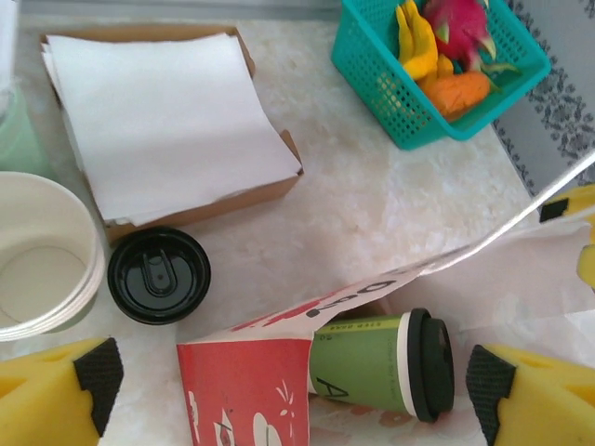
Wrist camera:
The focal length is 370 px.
[INFO] pixel <500, 22> range from camera: 629 millimetres
[INFO] farther of pixel <241, 151> and the loose round black lid seen at <158, 275>: pixel <241, 151>
[INFO] closer one (pixel <400, 121>, pixel <222, 275>): pixel <222, 275>
[INFO] distance from pixel <400, 121> to the loose round black lid seen at <158, 275>: 383 millimetres
[INFO] Euclidean distance pixel <189, 297> to pixel <489, 138>: 596 millimetres
[INFO] more distant: pixel <189, 297> or pixel <506, 138>: pixel <506, 138>
[INFO] depth at pixel <489, 138>: 655 millimetres
[INFO] pixel <241, 151> to pixel <506, 138> straight line: 605 millimetres
